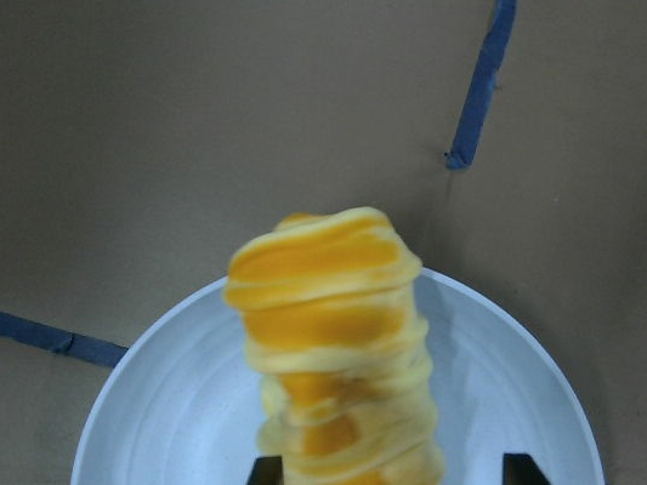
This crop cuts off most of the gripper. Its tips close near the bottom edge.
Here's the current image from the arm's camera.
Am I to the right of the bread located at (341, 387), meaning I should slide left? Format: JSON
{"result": true}
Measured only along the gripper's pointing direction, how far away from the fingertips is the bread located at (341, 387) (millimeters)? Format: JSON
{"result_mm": 17}
